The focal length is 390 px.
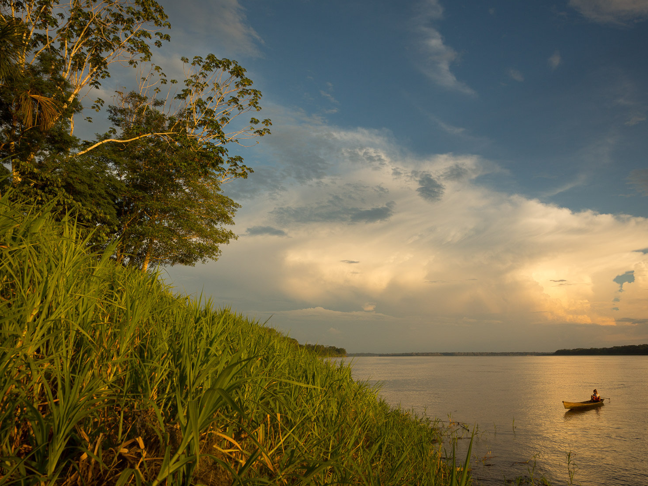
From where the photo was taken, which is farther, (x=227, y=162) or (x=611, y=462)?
(x=227, y=162)

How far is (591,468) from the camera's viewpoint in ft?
42.7

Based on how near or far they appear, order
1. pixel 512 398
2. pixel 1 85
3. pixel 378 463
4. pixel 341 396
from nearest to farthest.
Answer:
pixel 378 463 → pixel 341 396 → pixel 1 85 → pixel 512 398

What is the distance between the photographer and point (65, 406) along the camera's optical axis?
2.63 m

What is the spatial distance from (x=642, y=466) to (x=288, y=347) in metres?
14.2

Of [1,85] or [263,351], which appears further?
[1,85]

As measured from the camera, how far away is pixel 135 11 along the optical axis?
2225cm

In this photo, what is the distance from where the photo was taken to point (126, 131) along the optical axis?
26210 mm

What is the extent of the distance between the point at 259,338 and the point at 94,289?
3.91 metres

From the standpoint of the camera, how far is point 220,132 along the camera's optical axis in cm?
2322

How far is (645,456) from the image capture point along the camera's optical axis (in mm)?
14737

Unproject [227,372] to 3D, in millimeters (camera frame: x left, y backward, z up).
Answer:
(693, -2908, -941)

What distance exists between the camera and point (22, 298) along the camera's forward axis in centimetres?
336

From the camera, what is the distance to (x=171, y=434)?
10.7 ft

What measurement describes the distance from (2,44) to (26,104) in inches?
99.3

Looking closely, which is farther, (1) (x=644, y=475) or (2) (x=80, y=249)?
(1) (x=644, y=475)

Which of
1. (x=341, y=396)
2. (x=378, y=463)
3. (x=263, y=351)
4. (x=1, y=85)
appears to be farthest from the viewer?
(x=1, y=85)

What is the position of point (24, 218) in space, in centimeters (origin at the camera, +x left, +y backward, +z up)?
(329, -455, 27)

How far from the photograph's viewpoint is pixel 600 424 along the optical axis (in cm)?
2120

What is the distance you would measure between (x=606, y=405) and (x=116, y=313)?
121 ft

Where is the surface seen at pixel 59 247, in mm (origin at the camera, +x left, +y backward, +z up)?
(2834, -4419, -48)

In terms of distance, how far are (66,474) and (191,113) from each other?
917 inches

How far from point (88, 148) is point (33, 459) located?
2233cm
